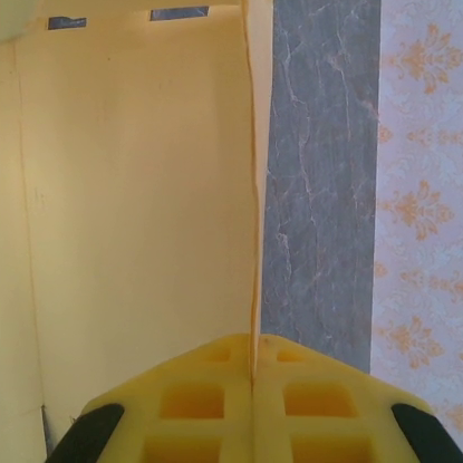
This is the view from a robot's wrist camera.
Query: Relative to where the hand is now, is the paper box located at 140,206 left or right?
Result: left
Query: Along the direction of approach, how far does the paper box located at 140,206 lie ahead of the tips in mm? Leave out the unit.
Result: 64
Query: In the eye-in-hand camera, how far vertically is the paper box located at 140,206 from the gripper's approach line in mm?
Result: up 2
